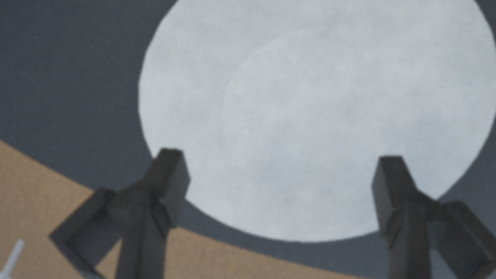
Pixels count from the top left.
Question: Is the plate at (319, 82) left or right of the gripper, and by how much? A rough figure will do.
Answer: 2 centimetres right.

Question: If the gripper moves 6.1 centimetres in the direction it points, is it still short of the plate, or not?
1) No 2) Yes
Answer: 2)

